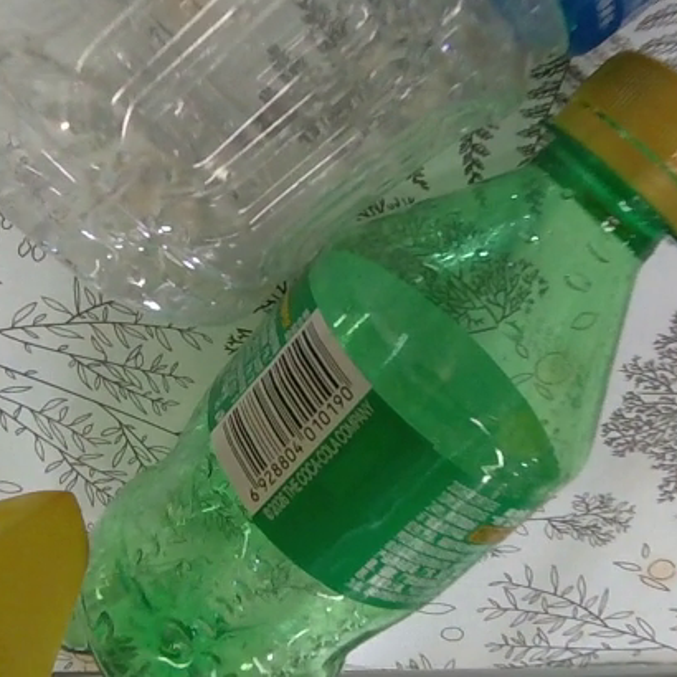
Compared with the green bottle at (x=385, y=463), which side edge of the frame is the yellow cap at (x=661, y=132) closer to, left or right?
Answer: right
To slide the green bottle at (x=385, y=463) toward the yellow cap at (x=661, y=132), which way do I push it, left or right, from the camera's view?
Answer: right
